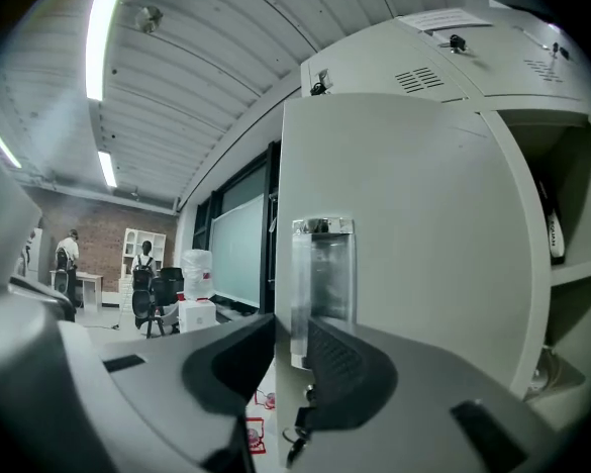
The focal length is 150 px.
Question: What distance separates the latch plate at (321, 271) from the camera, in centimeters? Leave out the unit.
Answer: 11.0

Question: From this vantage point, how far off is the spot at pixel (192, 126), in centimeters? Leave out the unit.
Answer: 155.2

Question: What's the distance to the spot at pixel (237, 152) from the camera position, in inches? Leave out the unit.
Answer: 71.3

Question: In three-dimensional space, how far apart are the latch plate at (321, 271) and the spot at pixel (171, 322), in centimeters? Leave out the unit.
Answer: 200.5

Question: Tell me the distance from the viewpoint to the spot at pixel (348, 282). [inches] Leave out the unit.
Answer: 4.2

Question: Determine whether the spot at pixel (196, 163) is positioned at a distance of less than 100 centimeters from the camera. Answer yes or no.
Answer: No

